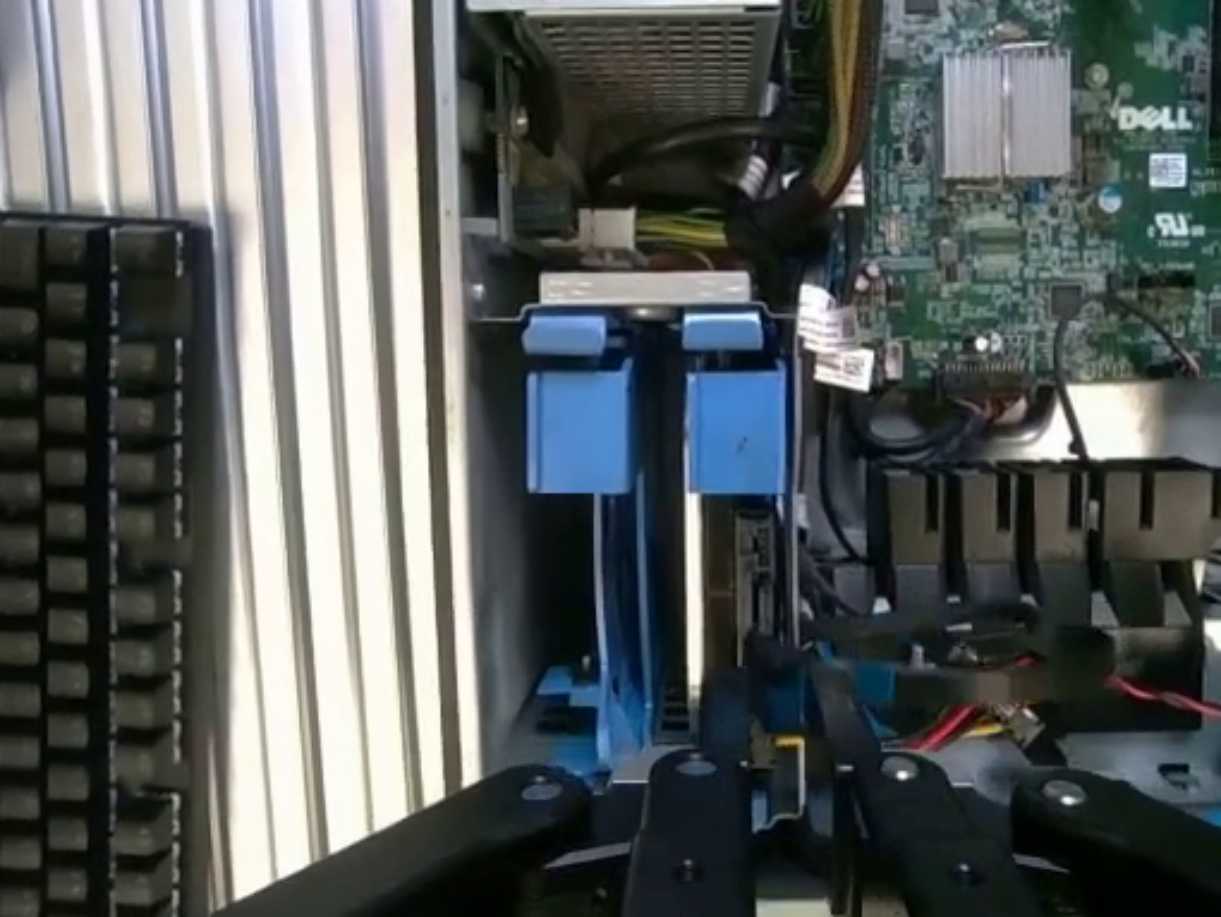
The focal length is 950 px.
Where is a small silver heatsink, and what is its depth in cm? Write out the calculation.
Pixel: (1004, 111)
Edge pixels: (939, 114), (1071, 114)
Apparent size = 1071 - 939 = 132 px
Physical size ≈ 4.5 cm
Depth = focal length * physical size / apparent size = 950 * 4.5 / 132 = 32.4 cm
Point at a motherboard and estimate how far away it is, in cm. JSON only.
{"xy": [1083, 135], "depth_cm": 33.1}
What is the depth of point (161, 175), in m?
0.357
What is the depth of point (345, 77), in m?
0.355
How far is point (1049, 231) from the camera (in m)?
0.334
